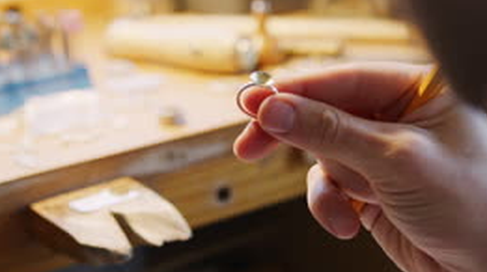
Operator: Camera-to-scrap of white paper at x=101, y=200 range? A rough figure will do.
Robot: 101 cm
Operator: Distance from camera: which is greater, point x=409, y=176 or point x=200, y=125?
Robot: point x=200, y=125
Operator: Find the distance between point x=55, y=230 and the camera. A rough figure will do.
Robot: 98 cm
Operator: Point x=49, y=185 is how far from the camera? A rough figure will do.
Robot: 103 cm
Operator: Between the scrap of white paper at x=101, y=200 and point x=55, y=230, how far is it? A rough figure will do.
Robot: 5 cm
Operator: Straight-line distance, point x=49, y=185 to point x=409, y=176? A rough figure will do.
Robot: 28 cm
